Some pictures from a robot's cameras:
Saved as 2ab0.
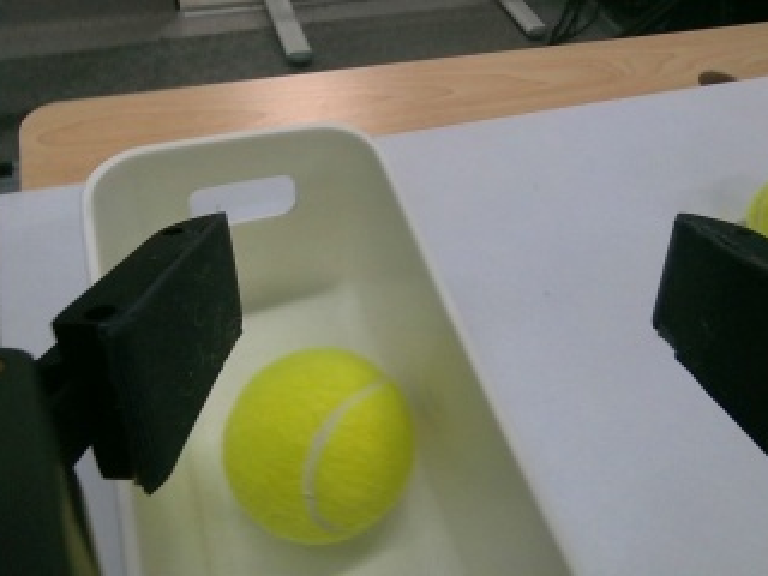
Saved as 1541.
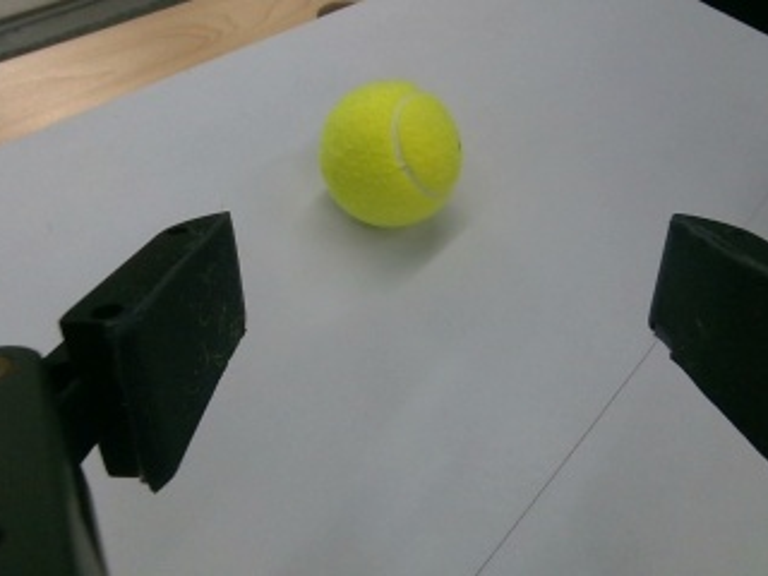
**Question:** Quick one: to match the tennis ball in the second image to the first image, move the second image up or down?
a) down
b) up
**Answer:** a

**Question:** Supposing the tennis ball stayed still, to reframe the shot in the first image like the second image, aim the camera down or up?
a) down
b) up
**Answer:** a

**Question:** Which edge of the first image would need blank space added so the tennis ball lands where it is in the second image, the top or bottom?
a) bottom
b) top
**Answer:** a

